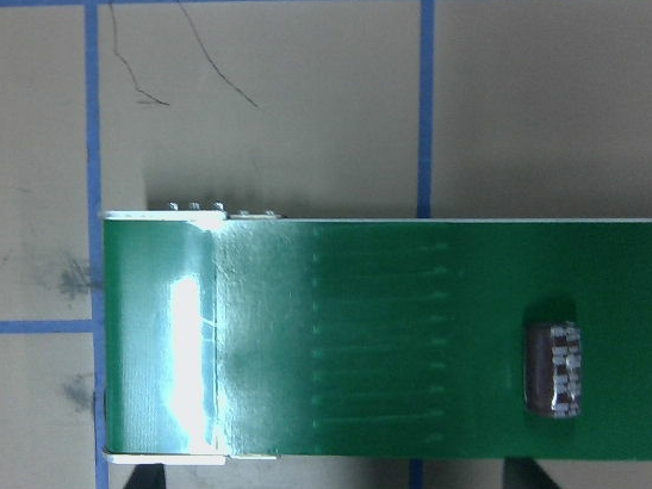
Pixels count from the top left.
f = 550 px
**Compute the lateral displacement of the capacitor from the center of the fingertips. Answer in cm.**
That's 14.7 cm right.

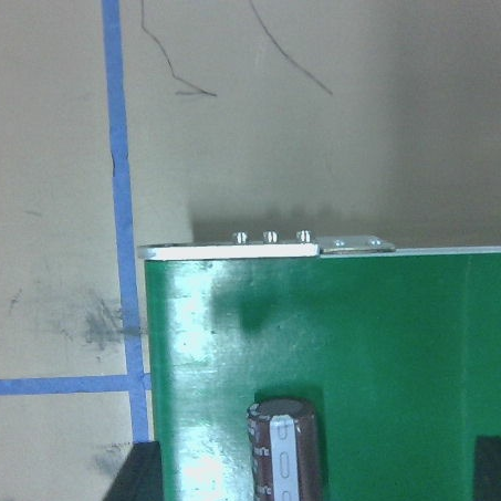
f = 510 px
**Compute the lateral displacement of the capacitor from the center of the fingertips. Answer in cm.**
That's 0.7 cm left.

